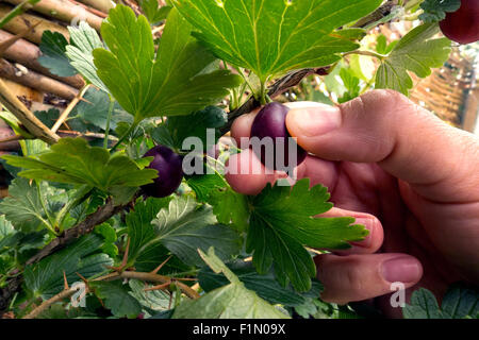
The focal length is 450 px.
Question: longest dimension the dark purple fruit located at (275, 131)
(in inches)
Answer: 0.8 in

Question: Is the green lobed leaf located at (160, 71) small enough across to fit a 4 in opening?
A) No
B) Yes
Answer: B

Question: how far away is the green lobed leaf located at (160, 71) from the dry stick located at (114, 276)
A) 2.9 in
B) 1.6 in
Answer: A

